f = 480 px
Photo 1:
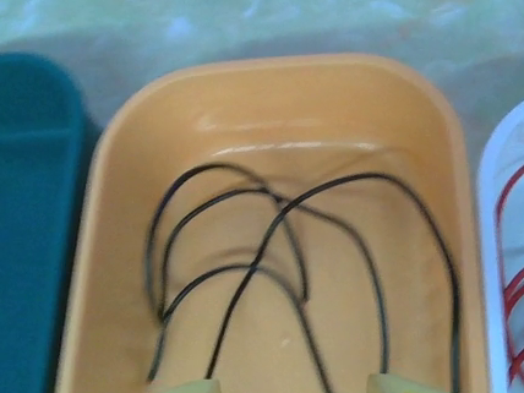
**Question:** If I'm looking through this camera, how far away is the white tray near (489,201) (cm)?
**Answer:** 18.0 cm

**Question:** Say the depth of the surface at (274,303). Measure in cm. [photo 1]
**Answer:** 24.6 cm

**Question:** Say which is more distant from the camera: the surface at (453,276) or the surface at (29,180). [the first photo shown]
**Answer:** The surface at (29,180)

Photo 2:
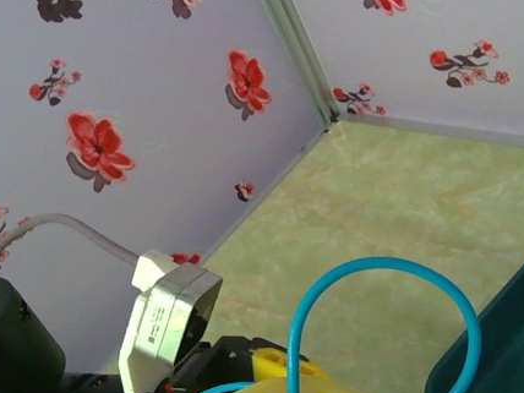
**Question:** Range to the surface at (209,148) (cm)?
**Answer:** 80.7 cm

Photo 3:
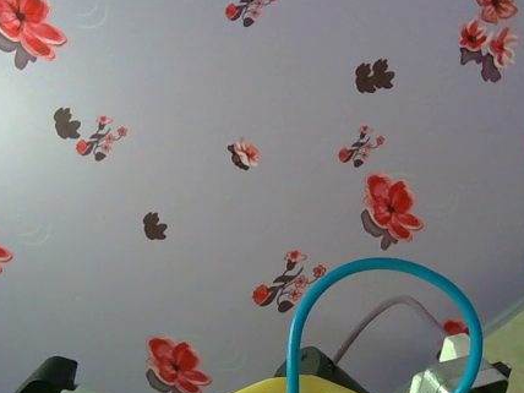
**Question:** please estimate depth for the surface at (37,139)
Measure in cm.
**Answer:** 63.9 cm

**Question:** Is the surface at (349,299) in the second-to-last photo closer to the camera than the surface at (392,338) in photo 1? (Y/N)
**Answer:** N

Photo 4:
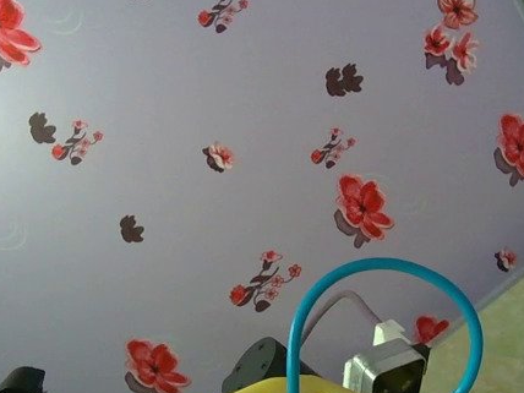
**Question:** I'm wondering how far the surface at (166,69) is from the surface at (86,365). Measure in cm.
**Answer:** 44.7 cm

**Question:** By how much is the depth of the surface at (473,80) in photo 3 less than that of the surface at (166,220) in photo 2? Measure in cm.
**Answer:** 11.6 cm

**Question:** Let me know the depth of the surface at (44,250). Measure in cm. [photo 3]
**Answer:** 66.9 cm

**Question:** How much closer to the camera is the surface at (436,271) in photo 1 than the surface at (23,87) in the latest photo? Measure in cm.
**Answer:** 40.8 cm

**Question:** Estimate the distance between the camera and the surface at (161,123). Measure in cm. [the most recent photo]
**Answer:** 66.4 cm

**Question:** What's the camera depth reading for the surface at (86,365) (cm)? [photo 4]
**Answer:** 71.1 cm

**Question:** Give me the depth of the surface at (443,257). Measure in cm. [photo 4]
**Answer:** 75.9 cm

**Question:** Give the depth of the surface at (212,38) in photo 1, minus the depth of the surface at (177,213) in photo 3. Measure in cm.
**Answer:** -35.8 cm

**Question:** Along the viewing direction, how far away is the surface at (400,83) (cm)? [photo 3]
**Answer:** 66.5 cm

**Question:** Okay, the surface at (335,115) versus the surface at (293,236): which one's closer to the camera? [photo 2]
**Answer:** The surface at (293,236)

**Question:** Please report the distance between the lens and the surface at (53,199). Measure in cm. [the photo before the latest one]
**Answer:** 65.6 cm

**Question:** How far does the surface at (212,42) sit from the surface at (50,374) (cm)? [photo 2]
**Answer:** 60.9 cm

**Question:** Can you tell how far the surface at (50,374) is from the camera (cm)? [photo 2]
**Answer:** 26.2 cm

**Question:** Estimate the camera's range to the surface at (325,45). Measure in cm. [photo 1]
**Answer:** 29.6 cm

